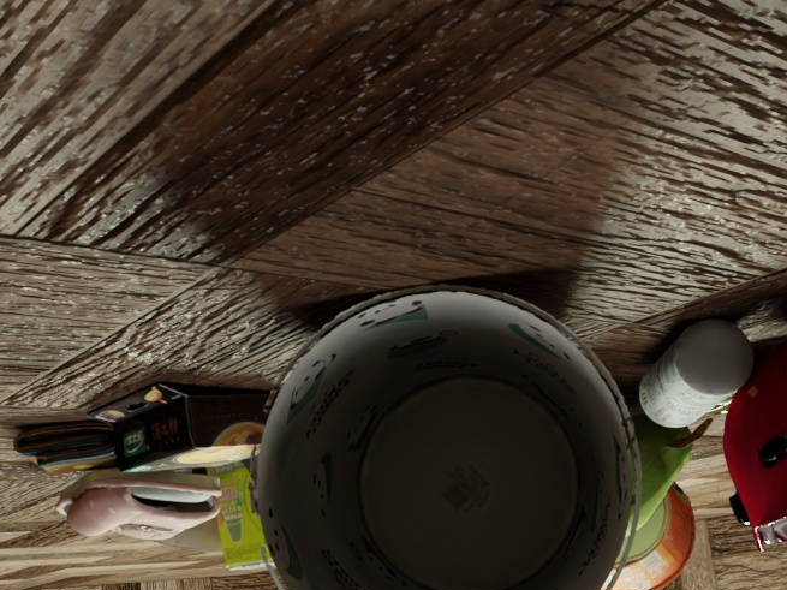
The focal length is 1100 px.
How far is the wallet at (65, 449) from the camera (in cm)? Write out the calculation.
Edges: (15, 448), (114, 440)
Real span across the view ≈ 8.7 cm
Apparent span = √((114 - 15)² + (448 - 440)²) = 99 px
Depth = focal length × real span / apparent span = 1100 × 8.7 / 99 = 96.7 cm
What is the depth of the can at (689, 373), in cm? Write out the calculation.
Edges: (739, 328), (655, 423)
Real span across the view ≈ 10.0 cm
Apparent span = √((739 - 655)² + (423 - 328)²) = 127 px
Depth = focal length × real span / apparent span = 1100 × 10.0 / 127 = 86.6 cm
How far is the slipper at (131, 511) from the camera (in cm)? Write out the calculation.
Edges: (58, 501), (218, 510)
Real span across the view ≈ 15.2 cm
Apparent span = √((218 - 58)² + (510 - 501)²) = 160 px
Depth = focal length × real span / apparent span = 1100 × 15.2 / 160 = 104.5 cm
